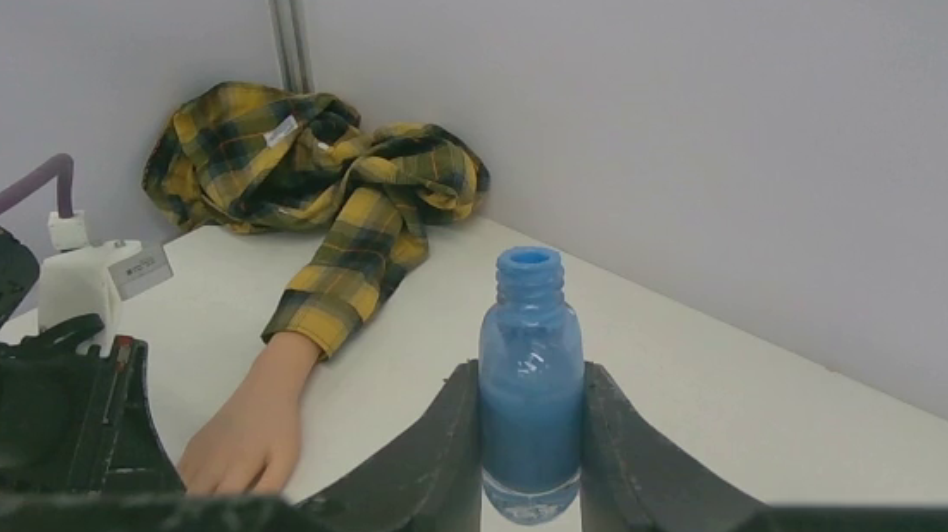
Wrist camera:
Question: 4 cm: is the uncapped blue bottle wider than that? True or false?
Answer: False.

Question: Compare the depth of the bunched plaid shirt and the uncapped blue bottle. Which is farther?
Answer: The bunched plaid shirt.

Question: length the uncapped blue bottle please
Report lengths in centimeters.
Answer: 5.4 cm.

